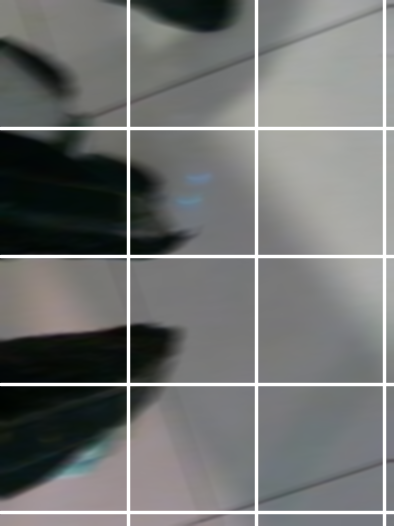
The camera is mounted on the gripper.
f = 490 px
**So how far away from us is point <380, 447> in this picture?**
0.675 m

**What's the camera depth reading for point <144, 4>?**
0.633 m

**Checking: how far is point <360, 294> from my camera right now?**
0.655 m

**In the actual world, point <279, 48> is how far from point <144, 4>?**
0.190 m

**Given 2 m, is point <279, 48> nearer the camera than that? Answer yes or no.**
yes

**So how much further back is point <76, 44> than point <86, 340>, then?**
0.568 m

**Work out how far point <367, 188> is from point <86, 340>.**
0.609 m

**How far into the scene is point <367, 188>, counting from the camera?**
0.643 m

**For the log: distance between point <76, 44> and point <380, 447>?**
0.701 m

